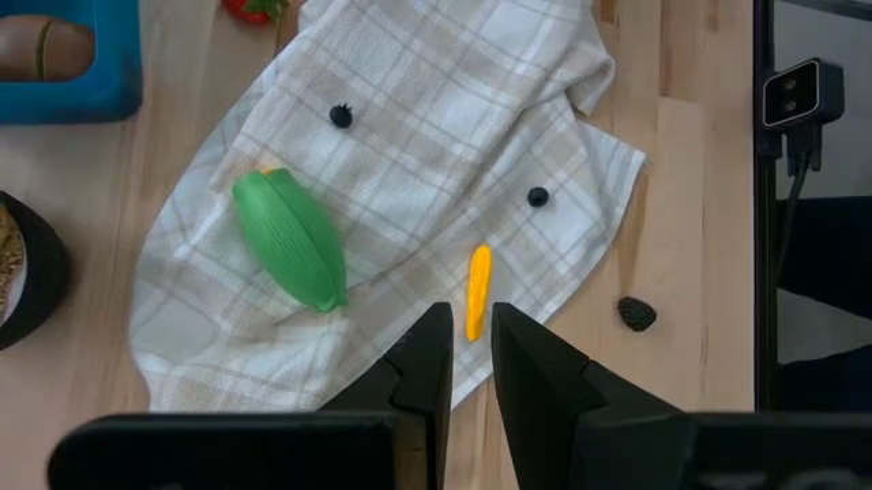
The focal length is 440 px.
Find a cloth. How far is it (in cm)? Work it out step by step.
Location: (461, 75)
Opposite edges: (165, 205), (626, 205)
Apparent size = 626 − 165 = 461 px
Real size ≈ 33.0 cm
Depth = focal length × real size ÷ apparent size = 440 × 33.0 ÷ 461 = 31.5 cm
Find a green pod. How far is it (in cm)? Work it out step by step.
Location: (292, 237)
Opposite edges: (244, 175), (344, 304)
Apparent size = √((344 − 244)² + (304 − 175)²) = 163 px
Real size ≈ 9.2 cm
Depth = focal length × real size ÷ apparent size = 440 × 9.2 ÷ 163 = 24.8 cm
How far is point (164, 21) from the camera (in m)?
0.299
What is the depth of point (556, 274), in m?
0.328
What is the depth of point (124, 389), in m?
0.267
